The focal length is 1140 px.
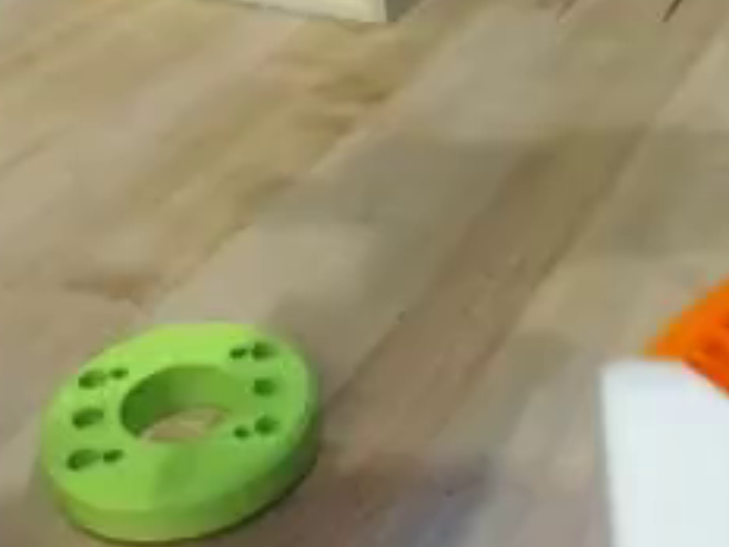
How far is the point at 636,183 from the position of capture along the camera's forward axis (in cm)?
51.1

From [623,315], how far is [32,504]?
0.713 ft

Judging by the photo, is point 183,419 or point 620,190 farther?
point 620,190

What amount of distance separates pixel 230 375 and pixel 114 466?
50 millimetres

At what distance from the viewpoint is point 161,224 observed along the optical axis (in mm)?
522

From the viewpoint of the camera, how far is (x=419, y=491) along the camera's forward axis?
38.0 cm

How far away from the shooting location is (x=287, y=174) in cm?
54.7

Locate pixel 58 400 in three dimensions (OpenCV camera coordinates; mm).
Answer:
(-99, 41, 404)

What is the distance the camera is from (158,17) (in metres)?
0.704

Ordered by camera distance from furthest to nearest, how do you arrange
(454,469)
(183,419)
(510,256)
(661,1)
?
(661,1), (510,256), (183,419), (454,469)

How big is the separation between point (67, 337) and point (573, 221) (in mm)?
210

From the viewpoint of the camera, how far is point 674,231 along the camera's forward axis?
47.9cm

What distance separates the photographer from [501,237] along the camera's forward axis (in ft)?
1.599

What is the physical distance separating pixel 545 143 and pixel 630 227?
0.271 ft

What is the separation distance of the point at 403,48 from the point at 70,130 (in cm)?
18.1

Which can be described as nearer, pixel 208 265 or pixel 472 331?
pixel 472 331

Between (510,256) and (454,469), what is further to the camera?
(510,256)

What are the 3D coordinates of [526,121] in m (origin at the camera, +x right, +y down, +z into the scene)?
(0.081, -0.077, 0.567)

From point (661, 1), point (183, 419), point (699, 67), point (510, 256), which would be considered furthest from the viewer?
point (661, 1)

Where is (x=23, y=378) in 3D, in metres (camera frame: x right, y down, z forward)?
(-0.122, 0.038, 0.447)

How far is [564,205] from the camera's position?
50.2 centimetres

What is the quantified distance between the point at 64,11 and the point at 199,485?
17.32 inches

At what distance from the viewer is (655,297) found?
44.5 cm
